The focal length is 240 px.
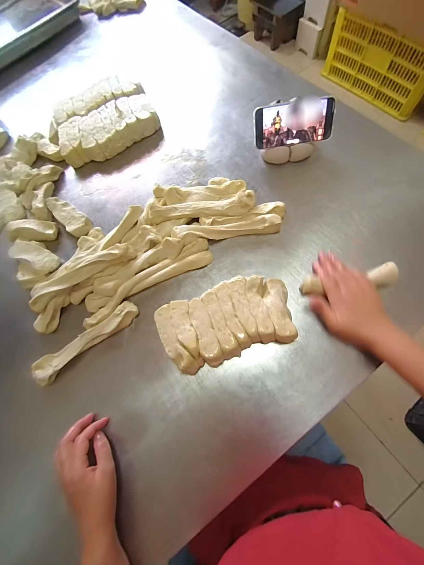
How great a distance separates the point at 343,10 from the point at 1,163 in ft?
5.783

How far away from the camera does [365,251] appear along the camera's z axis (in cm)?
45.6

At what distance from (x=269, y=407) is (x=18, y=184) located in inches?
27.08

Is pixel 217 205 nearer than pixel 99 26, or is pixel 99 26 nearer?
pixel 217 205

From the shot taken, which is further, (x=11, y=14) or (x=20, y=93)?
(x=11, y=14)

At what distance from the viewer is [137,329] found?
17.88 inches

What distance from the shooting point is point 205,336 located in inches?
15.38

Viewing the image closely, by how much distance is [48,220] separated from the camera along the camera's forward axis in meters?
0.530

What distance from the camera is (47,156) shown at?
59.7cm

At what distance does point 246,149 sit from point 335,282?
36.2 cm

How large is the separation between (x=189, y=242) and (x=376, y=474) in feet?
3.553

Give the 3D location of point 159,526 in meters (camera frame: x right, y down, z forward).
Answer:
(-0.078, 0.368, 0.367)

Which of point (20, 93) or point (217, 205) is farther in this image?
point (20, 93)

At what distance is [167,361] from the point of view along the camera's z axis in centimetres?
42.4

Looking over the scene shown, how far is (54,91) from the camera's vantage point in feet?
2.396

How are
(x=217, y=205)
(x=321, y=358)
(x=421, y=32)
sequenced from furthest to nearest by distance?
(x=421, y=32)
(x=217, y=205)
(x=321, y=358)

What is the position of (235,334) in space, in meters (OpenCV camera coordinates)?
(0.037, 0.084, 0.390)

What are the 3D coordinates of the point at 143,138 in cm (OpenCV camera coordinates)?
(-17.1, -35.7, 60.5)

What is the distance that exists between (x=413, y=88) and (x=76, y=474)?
1.980 m

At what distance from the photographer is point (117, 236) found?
476 mm

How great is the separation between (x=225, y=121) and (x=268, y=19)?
1.728 metres

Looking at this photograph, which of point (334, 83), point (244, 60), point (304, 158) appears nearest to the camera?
point (304, 158)

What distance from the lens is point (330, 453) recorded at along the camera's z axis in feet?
1.622
